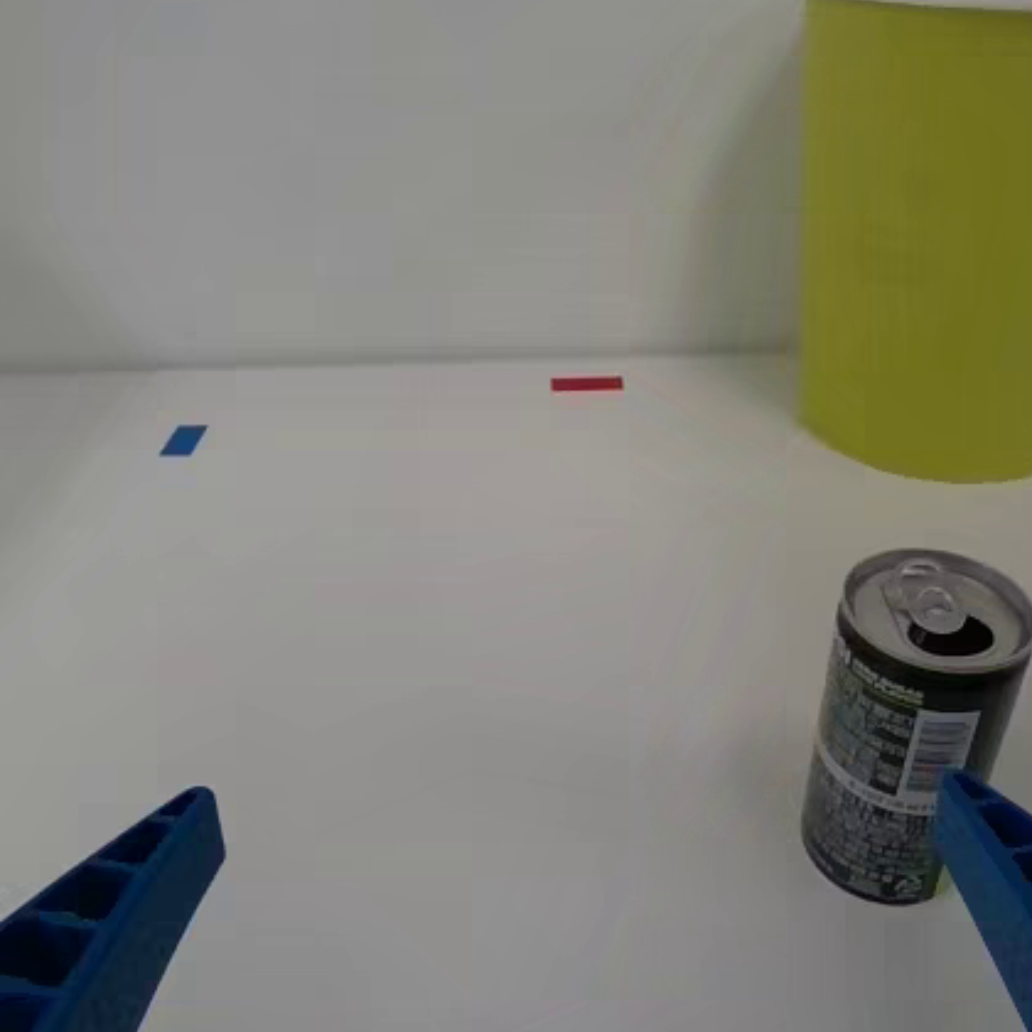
will need to grip the can, how wide is it
No need to be exact.

5cm

How far does the can extend at its longest? No need to be exact.

11cm

Distance of the can from the lens? No need to be exact.

26cm

